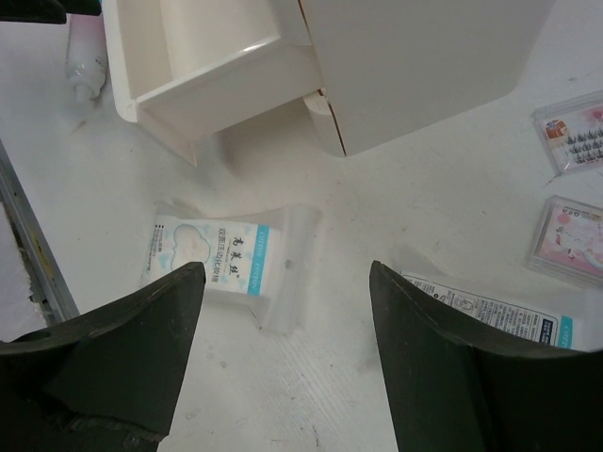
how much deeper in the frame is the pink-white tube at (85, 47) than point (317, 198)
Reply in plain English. The depth offset of the pink-white tube at (85, 47) relative to point (317, 198) is 89 millimetres.
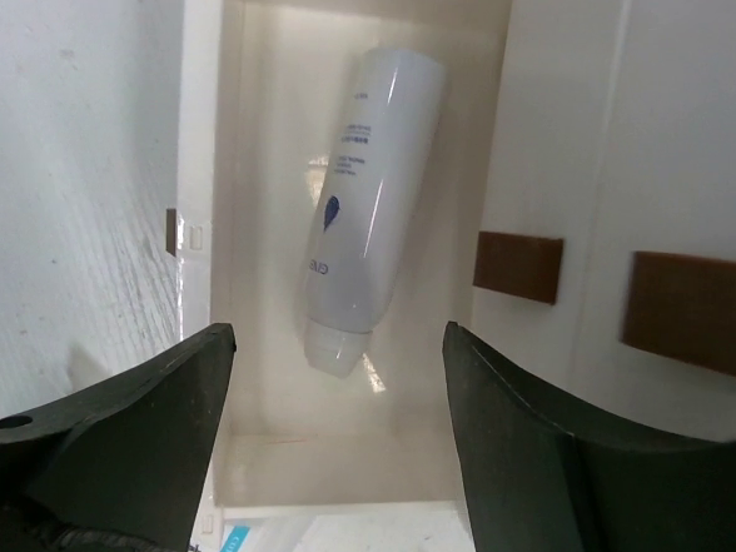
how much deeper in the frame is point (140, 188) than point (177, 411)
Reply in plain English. The depth offset of point (140, 188) relative to point (177, 411) is 147 millimetres.
